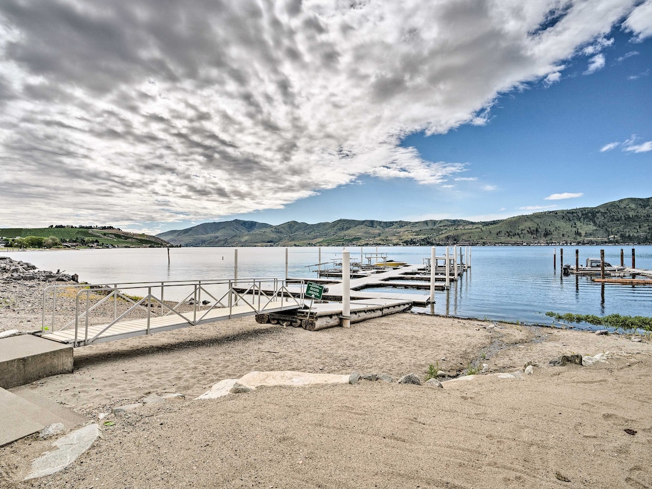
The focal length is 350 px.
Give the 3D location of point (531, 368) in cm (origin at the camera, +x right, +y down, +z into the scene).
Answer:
(401, 243, 697)

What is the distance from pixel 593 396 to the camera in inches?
198

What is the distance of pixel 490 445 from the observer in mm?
3571

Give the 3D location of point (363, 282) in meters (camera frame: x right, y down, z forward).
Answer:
(3.13, 3.21, 29.38)

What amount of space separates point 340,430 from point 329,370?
167 inches

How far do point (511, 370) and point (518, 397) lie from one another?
3768 mm

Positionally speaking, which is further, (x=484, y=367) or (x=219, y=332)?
(x=219, y=332)

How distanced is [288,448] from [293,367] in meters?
4.77

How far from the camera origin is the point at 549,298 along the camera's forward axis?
25.5 metres

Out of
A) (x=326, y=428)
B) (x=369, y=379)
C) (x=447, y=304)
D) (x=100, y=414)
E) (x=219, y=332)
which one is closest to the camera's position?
(x=326, y=428)

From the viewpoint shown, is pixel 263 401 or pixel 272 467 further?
pixel 263 401

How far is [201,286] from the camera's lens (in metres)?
9.79

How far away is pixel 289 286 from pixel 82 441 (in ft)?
80.9

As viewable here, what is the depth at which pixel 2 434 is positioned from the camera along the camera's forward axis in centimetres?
332

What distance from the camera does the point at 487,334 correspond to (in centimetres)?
1293

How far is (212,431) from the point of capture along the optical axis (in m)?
3.75

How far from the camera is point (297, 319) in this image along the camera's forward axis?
12471 millimetres

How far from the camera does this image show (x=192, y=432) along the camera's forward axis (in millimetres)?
3747

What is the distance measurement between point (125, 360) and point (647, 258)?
106555 millimetres

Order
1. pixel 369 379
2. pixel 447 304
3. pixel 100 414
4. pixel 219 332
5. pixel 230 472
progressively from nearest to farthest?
1. pixel 230 472
2. pixel 100 414
3. pixel 369 379
4. pixel 219 332
5. pixel 447 304

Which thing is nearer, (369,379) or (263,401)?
(263,401)

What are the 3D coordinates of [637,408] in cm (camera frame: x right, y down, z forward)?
(392, 208, 456)

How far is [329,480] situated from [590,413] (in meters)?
3.57
